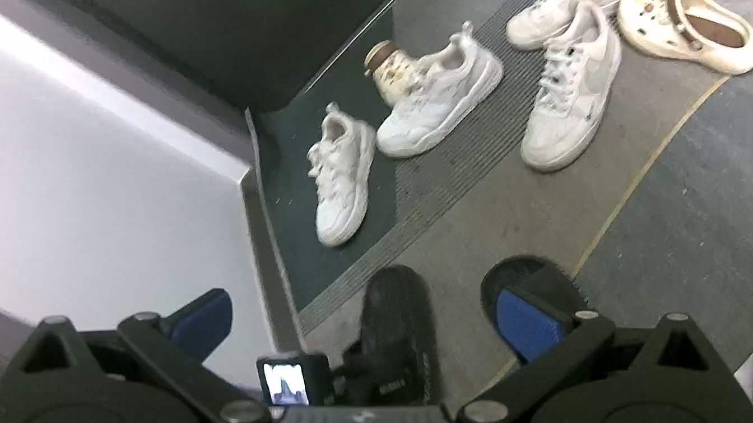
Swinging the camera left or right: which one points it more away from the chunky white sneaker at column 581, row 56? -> left
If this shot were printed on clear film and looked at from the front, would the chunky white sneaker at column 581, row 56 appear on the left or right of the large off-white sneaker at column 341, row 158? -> right
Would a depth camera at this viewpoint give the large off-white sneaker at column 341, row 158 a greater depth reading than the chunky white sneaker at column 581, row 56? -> yes
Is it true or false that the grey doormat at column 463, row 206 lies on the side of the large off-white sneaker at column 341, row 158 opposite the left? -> true
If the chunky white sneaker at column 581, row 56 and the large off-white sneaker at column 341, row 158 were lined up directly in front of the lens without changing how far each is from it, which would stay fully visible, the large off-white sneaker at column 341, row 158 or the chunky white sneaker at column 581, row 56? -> the chunky white sneaker
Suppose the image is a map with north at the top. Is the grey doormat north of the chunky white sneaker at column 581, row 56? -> no
